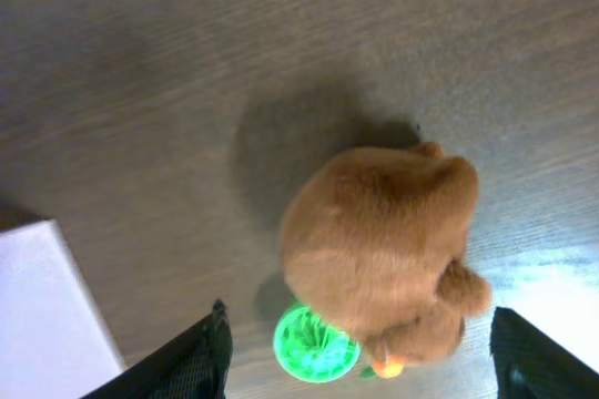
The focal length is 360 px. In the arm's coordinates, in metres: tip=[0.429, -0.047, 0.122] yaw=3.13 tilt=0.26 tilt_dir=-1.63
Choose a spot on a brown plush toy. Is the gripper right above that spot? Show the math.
Brown plush toy: at (378, 216)
Spot straight below the gripper: (350, 258)
Error right in the picture ≈ 0.012 m
Error up in the picture ≈ 0.018 m
Picture right, in the arm's axes = (cos(yaw), sin(yaw)) = (cos(3.13), sin(3.13)) = (-1.000, 0.012)
Picture up, in the arm's axes = (-sin(yaw), cos(yaw)) = (-0.012, -1.000)
Move = error right × picture right + error up × picture up = 0.012 × (-1.000, 0.012) + 0.018 × (-0.012, -1.000) = (-0.012, -0.018) m
New position = tip + move = (0.429, -0.047) + (-0.012, -0.018) = (0.417, -0.065) m
Length of the move = √((-0.012)² + (-0.018)²) = 0.022 m
Lined up (within 0.02 m)? 0.022 ≥ 0.02, so no
